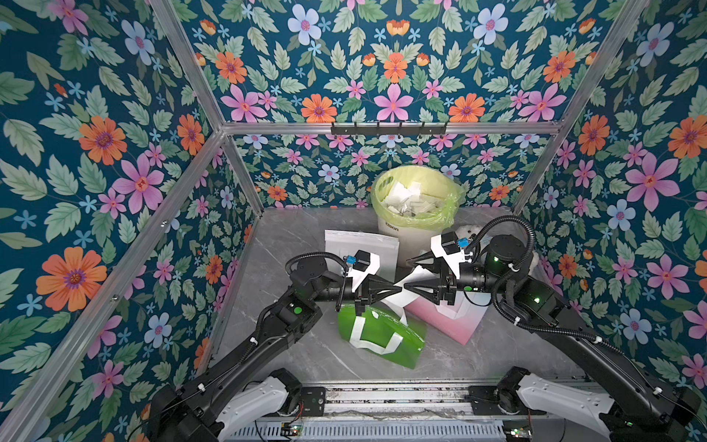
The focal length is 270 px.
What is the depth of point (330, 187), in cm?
117.3
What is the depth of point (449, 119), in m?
0.944
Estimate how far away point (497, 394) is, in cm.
74.3
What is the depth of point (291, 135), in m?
0.988
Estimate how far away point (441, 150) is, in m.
1.039
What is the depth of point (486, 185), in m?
1.164
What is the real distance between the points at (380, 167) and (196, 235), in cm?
70.2
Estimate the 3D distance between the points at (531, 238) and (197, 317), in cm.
96.2
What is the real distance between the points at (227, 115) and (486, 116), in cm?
89.5
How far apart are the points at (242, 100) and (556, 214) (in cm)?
117.8
